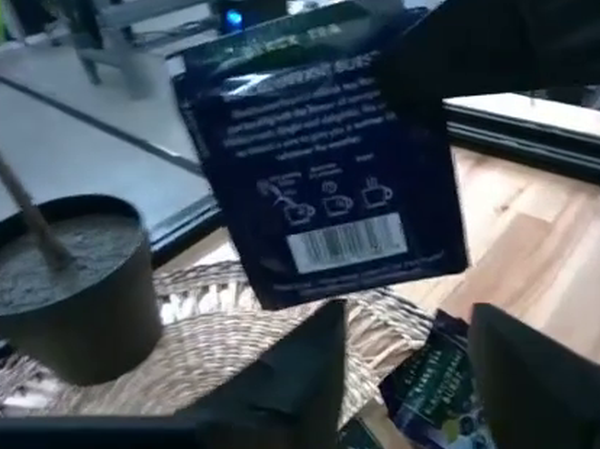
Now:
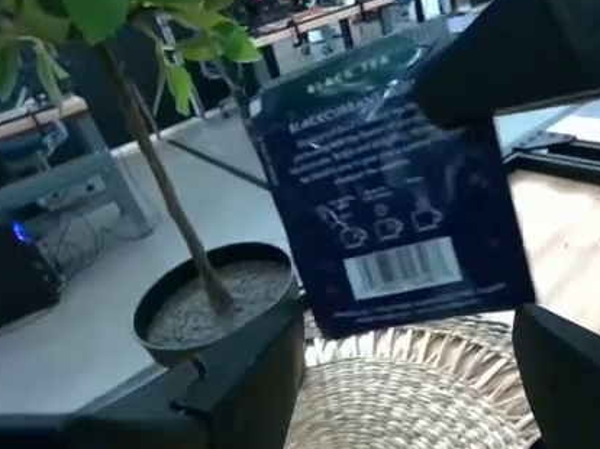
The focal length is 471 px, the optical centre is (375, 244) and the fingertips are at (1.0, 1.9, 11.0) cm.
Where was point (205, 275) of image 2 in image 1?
[37, 232]
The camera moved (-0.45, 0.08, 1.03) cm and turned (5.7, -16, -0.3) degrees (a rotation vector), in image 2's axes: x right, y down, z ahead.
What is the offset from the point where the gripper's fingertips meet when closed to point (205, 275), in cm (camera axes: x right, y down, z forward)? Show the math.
Match in image 1: (37, 232)
Lens distortion: small
With the camera's turn undone = (37, 232) rotated by (-5.7, 16, 0.3) degrees = (206, 276)
Parallax in x = 206 - 205 = 1 px, too small to triangulate
Depth by eye ≈ 32.5 cm
Right of the camera = (x - centre x) · depth / focal length = (205 - 375) · 32.5 / 471 = -11.7 cm
Down from the camera = (y - centre y) · depth / focal length = (275 - 244) · 32.5 / 471 = 2.1 cm
From the fingertips = (right, down, depth) - fingertips = (-11.7, 2.1, 32.5) - (1.0, 1.9, 11.0) = (-12.7, 0.2, 21.5) cm
Between the fingers? no
